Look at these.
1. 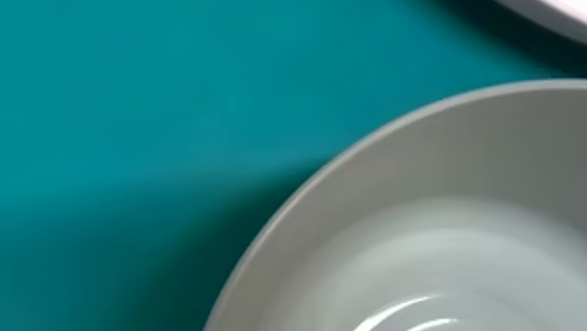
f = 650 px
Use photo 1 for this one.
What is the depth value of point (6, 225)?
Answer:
12.9 cm.
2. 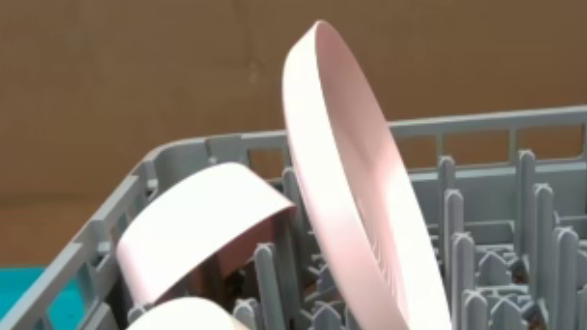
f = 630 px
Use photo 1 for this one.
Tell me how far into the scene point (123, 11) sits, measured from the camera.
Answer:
14.3 cm.
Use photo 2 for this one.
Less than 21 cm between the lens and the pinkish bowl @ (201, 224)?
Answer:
No.
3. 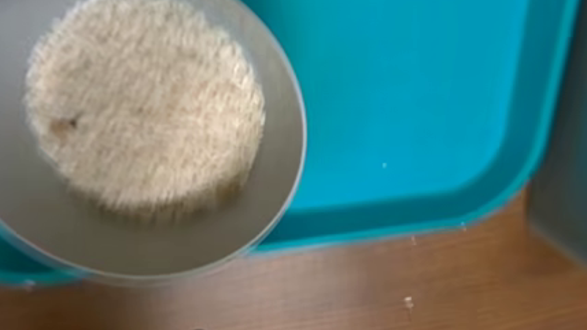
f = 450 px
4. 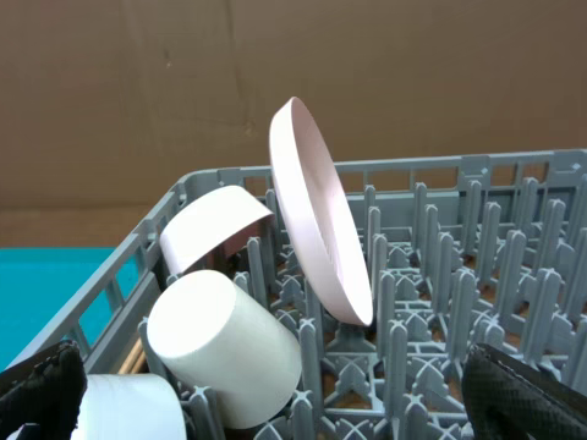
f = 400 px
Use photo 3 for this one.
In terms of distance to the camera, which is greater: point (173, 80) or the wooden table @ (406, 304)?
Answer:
The wooden table @ (406, 304).
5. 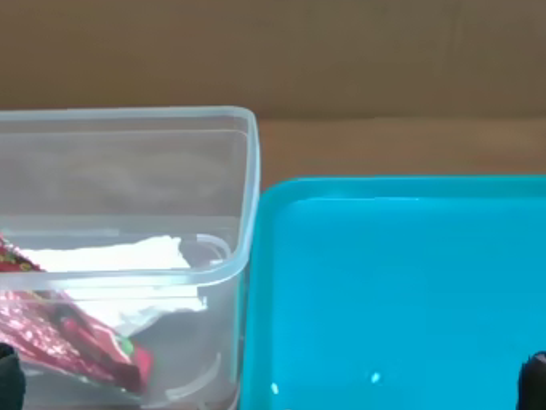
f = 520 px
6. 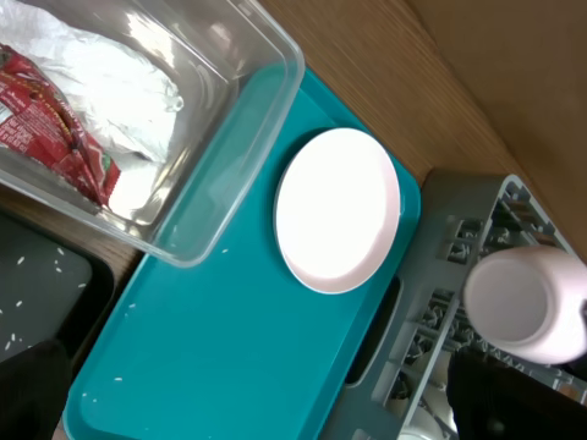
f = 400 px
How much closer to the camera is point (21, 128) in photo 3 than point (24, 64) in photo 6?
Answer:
4.9 cm.
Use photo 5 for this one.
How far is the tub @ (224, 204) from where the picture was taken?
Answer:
40.8 cm.
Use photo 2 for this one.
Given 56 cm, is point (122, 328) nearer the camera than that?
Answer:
Yes.
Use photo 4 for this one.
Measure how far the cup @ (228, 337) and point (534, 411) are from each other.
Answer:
16.1 cm.
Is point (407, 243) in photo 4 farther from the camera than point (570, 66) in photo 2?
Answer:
No.
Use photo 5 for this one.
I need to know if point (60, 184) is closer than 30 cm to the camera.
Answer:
No.
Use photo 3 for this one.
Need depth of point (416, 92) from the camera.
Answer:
21.4 cm.
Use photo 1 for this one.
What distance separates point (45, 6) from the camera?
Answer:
14.0 cm.
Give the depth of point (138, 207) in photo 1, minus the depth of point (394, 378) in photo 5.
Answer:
-15.6 cm.
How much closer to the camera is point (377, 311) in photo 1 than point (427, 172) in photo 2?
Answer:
34.7 cm.
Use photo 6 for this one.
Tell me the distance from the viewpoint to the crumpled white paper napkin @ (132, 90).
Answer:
29.5 cm.
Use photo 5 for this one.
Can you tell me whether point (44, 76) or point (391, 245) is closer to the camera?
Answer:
Point (391, 245).
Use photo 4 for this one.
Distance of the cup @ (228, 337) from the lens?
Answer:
21.1 cm.
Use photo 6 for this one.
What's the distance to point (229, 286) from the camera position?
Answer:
40.0 cm.
